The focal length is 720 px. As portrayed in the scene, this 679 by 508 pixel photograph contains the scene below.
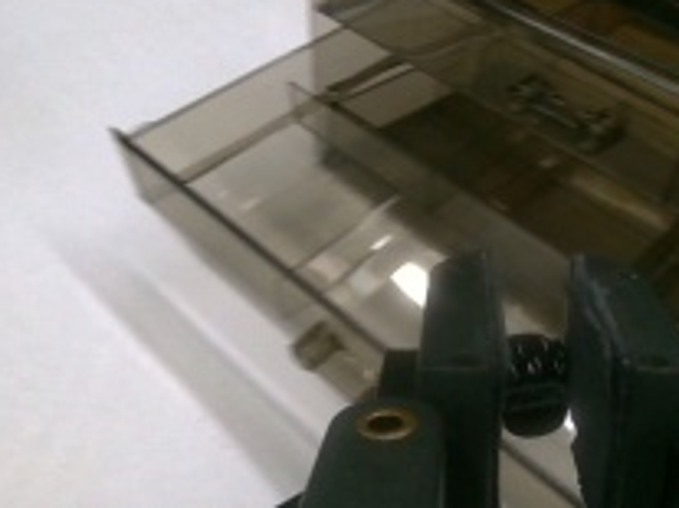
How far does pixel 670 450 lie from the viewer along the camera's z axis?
7.0 cm

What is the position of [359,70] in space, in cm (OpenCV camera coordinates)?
(0.9, -7.2, 28.7)

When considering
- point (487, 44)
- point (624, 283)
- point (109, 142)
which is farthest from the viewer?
point (109, 142)

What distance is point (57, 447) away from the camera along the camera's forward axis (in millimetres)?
225

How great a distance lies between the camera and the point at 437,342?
0.083 m

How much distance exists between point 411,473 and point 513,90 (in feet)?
0.537

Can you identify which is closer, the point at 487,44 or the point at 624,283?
the point at 624,283

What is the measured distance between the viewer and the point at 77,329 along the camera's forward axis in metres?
0.258

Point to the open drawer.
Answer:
(270, 181)

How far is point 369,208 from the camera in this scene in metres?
0.304

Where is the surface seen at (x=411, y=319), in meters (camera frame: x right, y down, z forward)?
(0.027, 0.024, 0.257)

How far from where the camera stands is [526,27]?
203 millimetres

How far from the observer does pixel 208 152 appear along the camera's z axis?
0.263 m

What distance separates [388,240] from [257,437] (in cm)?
9.8

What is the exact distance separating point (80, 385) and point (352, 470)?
195 millimetres

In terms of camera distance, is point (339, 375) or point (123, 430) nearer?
point (339, 375)

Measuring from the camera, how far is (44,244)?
289 millimetres
